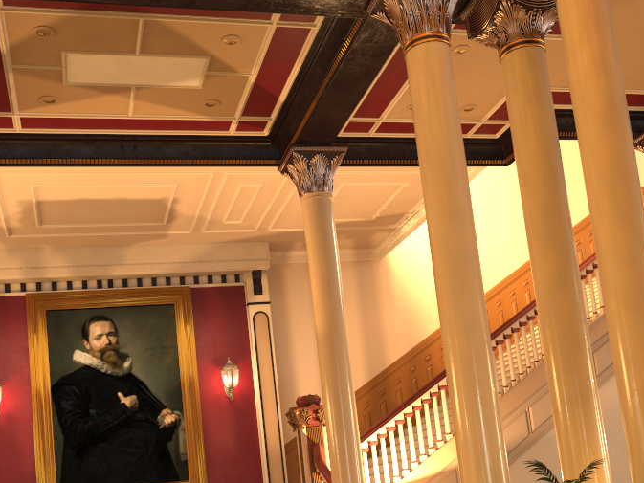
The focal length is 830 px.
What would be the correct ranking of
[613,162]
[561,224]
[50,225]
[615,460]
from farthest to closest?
1. [50,225]
2. [615,460]
3. [561,224]
4. [613,162]

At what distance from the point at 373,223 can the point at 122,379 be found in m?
4.70

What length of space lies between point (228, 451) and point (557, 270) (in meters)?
8.20

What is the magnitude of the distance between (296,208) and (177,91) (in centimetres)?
423

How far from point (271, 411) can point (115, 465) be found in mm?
2585

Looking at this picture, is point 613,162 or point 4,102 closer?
point 613,162

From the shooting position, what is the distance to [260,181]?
37.5 feet

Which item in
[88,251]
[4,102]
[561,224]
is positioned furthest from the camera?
[88,251]

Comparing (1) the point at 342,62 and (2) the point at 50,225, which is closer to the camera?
(1) the point at 342,62

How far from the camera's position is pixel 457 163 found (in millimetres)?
6268

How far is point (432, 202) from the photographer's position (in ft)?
20.4

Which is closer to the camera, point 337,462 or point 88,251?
point 337,462

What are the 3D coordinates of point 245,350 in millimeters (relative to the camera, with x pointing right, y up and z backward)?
(-1247, -1803, -13701)

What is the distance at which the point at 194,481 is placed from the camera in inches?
502

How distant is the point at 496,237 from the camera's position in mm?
15958

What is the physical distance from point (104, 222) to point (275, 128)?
3800 mm

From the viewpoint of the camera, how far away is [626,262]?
5.44 meters

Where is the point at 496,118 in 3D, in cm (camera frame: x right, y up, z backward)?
(204, 143, -1014)

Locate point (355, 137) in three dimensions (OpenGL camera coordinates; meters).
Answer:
(0.38, 1.20, -10.12)

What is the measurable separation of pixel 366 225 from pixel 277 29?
20.7 ft

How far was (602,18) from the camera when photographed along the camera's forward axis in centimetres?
594

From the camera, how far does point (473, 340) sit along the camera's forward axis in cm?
585

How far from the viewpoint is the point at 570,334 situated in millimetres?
6091
